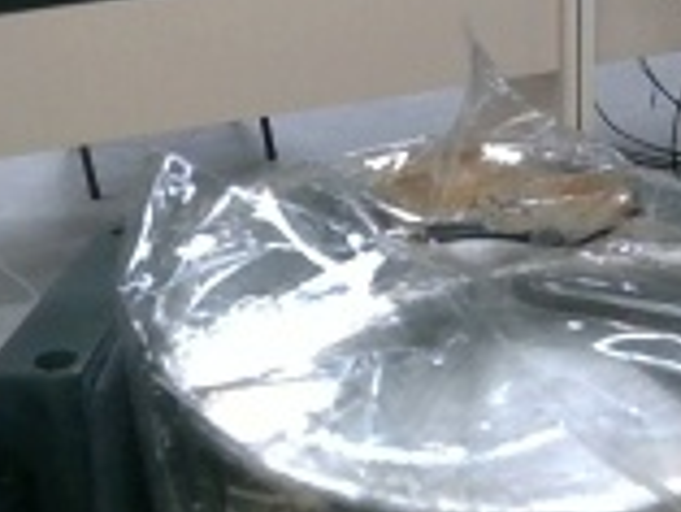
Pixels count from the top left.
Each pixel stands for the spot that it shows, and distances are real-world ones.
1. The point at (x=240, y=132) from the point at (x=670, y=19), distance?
around 118.5 cm
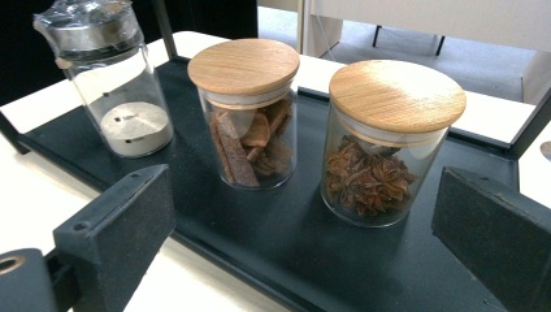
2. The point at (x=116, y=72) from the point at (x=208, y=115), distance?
around 7.3 cm
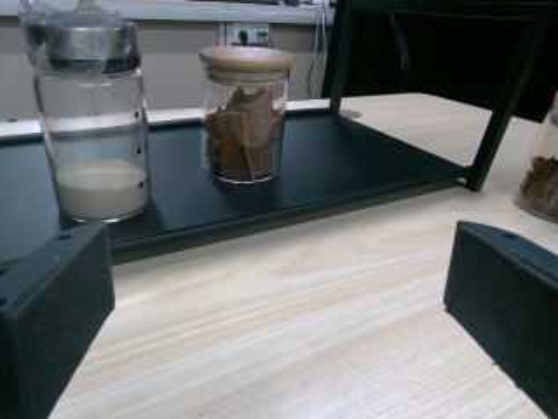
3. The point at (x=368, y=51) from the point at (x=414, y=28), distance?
around 16.8 cm
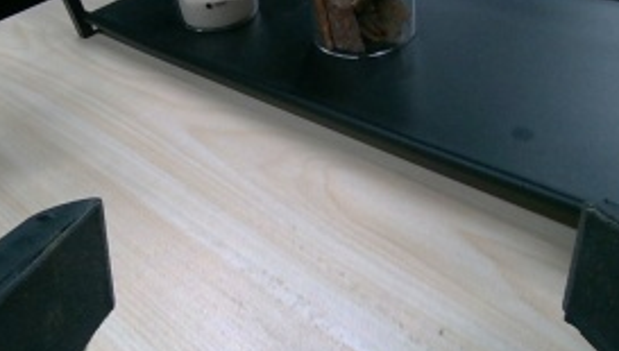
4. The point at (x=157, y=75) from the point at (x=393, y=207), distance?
around 19.3 cm
